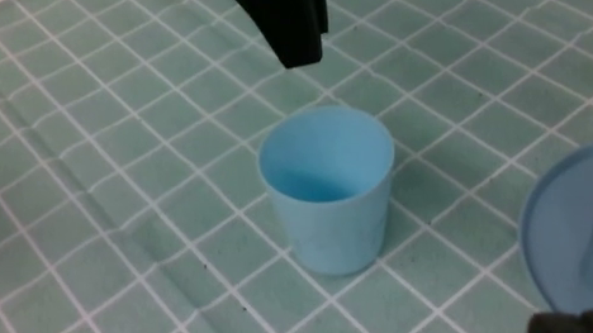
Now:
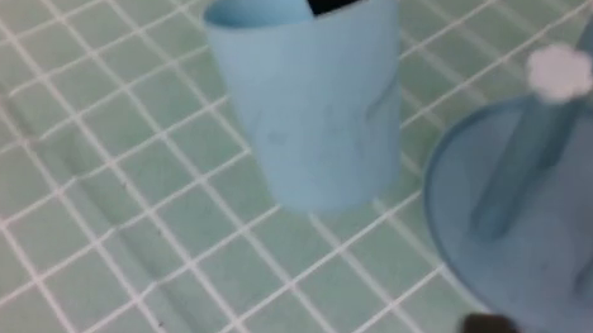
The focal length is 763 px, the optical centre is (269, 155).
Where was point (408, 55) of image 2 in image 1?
[484, 109]
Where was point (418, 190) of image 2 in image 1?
[516, 244]
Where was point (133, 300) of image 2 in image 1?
out of view
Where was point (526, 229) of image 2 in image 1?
out of view
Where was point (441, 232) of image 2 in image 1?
[548, 285]
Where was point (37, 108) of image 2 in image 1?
[116, 199]
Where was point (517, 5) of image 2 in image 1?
out of view
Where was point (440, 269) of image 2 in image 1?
hidden
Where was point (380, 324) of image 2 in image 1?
out of view
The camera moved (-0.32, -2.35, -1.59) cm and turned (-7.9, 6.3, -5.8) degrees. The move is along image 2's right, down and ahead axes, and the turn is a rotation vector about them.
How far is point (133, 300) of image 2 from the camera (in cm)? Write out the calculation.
In image 1: out of view, so can't triangulate
Depth by eye ~ 45.6 cm
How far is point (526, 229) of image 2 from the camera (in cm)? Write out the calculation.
In image 1: out of view, so can't triangulate
Depth by eye ~ 49.3 cm
